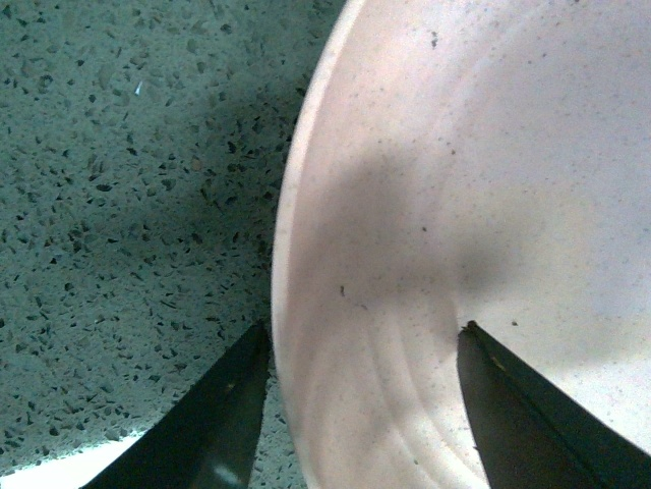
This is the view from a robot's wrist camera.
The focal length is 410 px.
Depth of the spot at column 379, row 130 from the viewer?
3.5 inches.
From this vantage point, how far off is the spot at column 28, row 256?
3.7 inches.
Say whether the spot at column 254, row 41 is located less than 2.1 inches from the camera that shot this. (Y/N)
N.
